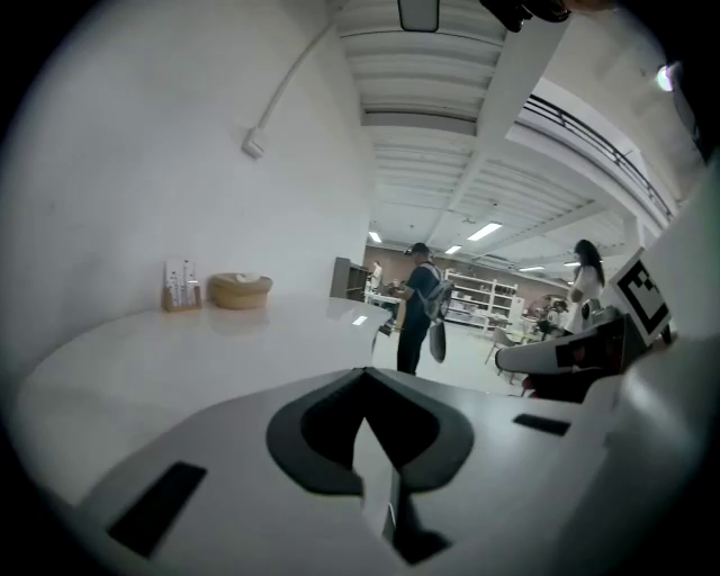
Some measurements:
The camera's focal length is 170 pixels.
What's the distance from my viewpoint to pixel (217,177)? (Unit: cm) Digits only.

36.6

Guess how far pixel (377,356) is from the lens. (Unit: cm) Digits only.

245.0

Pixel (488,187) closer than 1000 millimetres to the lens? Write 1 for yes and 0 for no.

0

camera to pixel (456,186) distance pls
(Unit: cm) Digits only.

213.1

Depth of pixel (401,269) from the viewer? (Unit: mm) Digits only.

4217

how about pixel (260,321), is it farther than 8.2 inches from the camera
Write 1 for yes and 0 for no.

1

